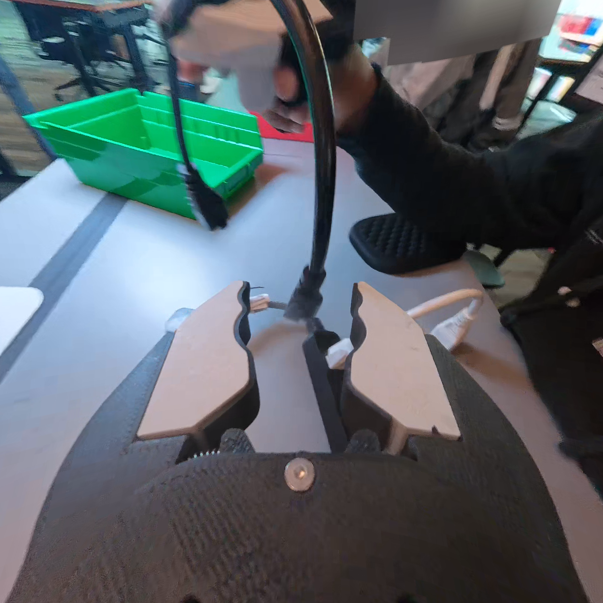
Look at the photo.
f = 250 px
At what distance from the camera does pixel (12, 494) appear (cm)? Approximately 19.4 centimeters.
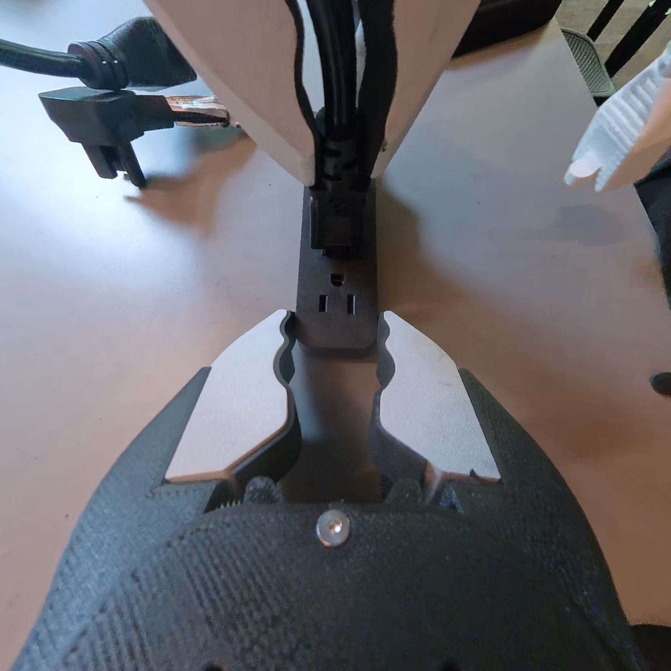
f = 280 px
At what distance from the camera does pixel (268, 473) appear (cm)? Approximately 7.0 centimeters.
